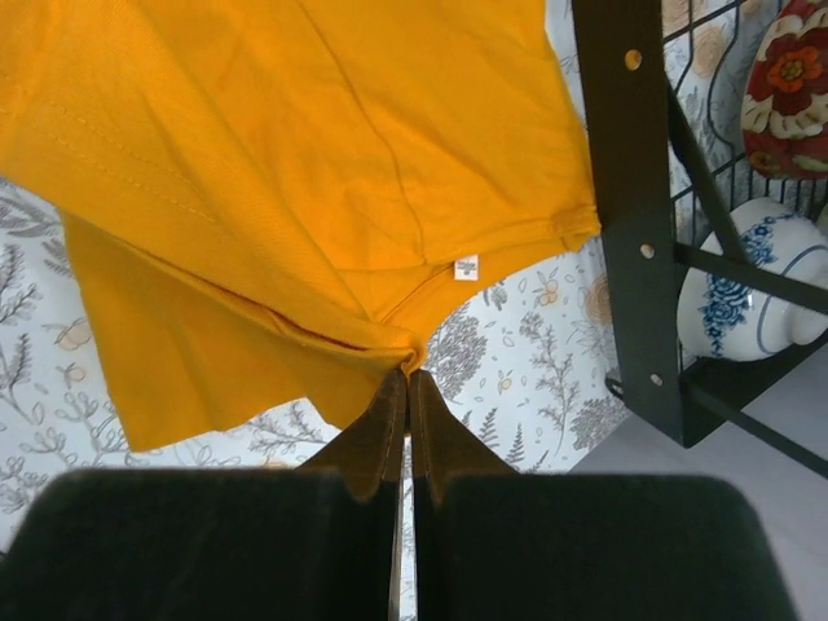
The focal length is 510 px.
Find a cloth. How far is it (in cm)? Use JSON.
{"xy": [234, 271], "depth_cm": 19.3}
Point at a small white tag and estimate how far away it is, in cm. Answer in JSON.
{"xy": [467, 268], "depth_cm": 28.3}
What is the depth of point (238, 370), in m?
0.23
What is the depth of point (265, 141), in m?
0.22
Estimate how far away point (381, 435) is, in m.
0.09
